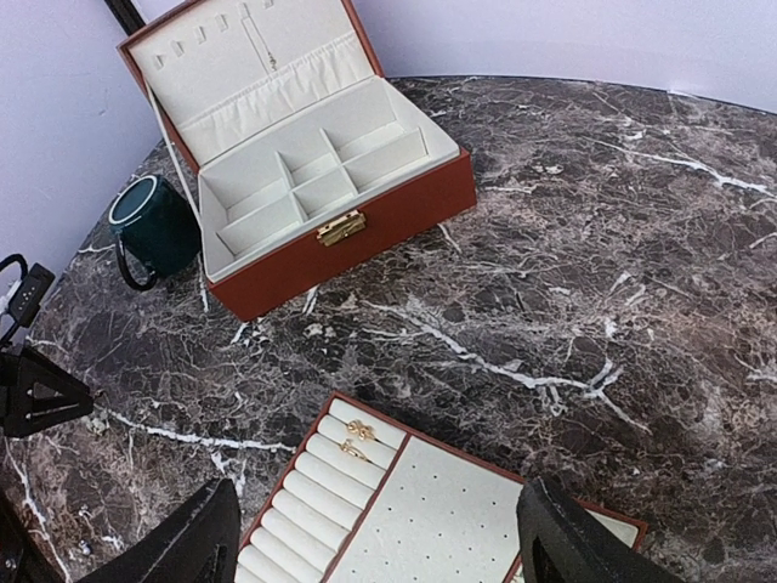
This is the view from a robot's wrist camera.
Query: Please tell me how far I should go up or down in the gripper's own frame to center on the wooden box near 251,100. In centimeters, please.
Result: up by 10.0
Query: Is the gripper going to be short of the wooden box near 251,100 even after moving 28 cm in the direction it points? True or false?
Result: True
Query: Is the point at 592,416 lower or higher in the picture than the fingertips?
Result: Higher
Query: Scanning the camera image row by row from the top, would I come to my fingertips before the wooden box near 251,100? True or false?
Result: False
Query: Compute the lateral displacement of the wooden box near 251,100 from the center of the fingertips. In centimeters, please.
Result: left by 13.5
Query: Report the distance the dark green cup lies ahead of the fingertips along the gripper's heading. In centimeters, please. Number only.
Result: 30.6
